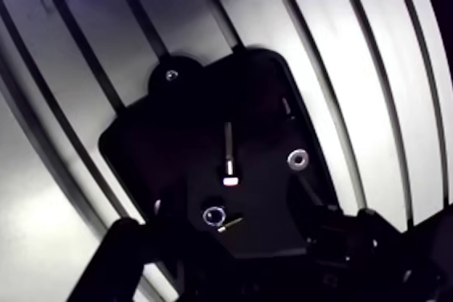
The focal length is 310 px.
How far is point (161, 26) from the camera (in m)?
0.21
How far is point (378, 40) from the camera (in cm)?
19.1
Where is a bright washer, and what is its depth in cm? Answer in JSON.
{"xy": [297, 158], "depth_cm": 22.9}
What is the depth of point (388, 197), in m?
0.24
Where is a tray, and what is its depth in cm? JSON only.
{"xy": [158, 153], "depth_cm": 23.8}
